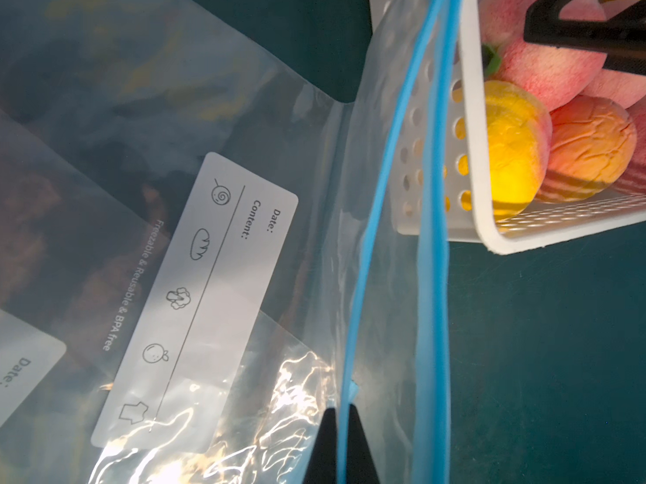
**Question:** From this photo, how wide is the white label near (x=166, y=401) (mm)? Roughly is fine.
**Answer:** 51 mm

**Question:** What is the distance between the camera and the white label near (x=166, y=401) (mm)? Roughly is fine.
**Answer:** 144 mm

